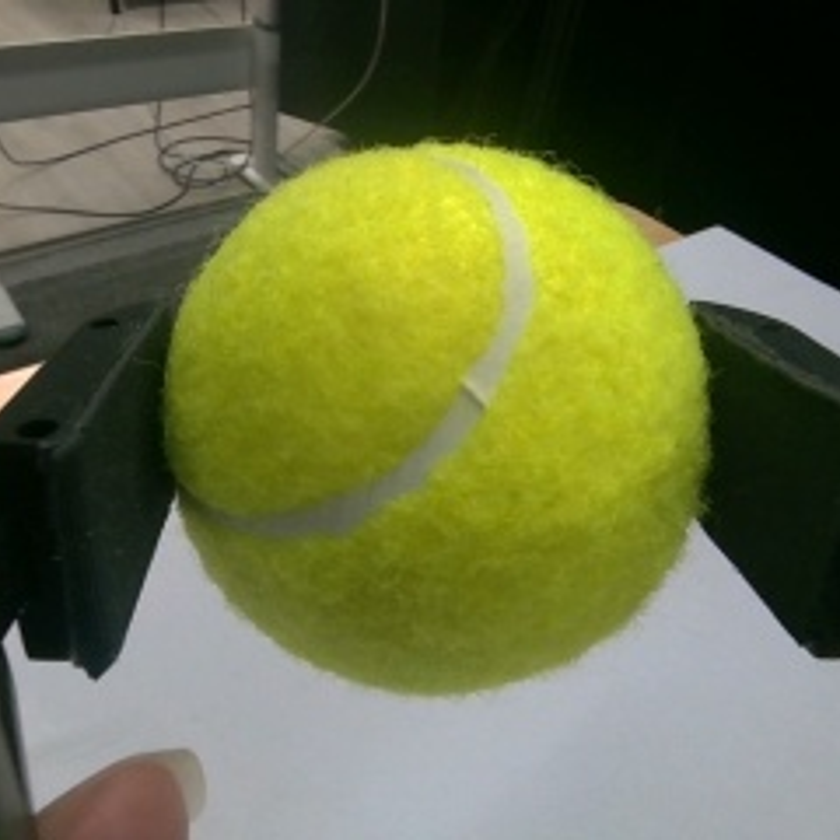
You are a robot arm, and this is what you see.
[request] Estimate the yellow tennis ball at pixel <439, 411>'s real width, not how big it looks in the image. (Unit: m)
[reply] Probably around 0.068m.
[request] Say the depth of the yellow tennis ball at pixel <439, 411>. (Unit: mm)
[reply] Somewhere near 79mm.
